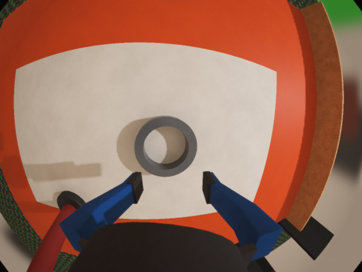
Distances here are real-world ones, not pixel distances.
A straight line from the spot at pixel (152, 185) to the spot at pixel (264, 128) would be 28.5cm long.
From the lens, the spot at pixel (113, 1) is about 15.4cm away.
Of the pair the spot at pixel (264, 128) and the spot at pixel (131, 88), the one farther out is the spot at pixel (264, 128).
The distance of the spot at pixel (113, 1) from the spot at pixel (49, 125) is about 28.7cm.
A straight line from the spot at pixel (131, 88) to the spot at pixel (147, 165) would be 13.3cm long.
The z-distance from the camera to the spot at pixel (147, 165) is 22.3cm.
Seen from the camera, the spot at pixel (152, 185) lies further off than the spot at pixel (96, 56) by about 7.8cm.
Looking through the camera, the spot at pixel (49, 125) is about 18.8cm away.
